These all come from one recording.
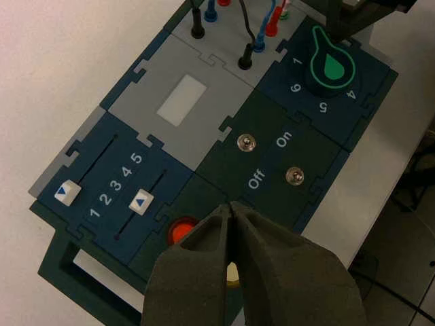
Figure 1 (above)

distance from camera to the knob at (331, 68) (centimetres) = 26.5
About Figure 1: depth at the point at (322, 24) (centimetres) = 29.7
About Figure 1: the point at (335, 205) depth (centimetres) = 35.3
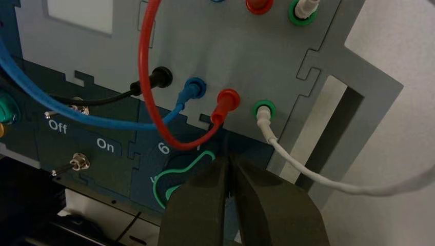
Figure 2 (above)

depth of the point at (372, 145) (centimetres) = 21.1
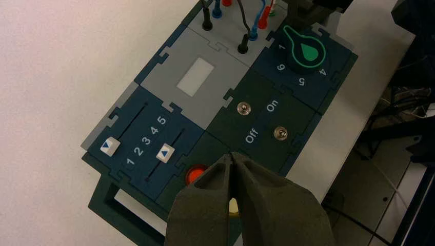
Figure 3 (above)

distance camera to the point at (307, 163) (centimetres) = 34.8
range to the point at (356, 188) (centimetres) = 48.8
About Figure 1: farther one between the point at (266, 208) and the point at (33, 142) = point at (33, 142)
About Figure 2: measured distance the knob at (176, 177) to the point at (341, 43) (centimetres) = 12.4
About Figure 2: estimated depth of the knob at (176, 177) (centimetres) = 14.7
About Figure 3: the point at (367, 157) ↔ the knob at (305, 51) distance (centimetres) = 37.6
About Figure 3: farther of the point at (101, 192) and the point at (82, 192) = point at (82, 192)
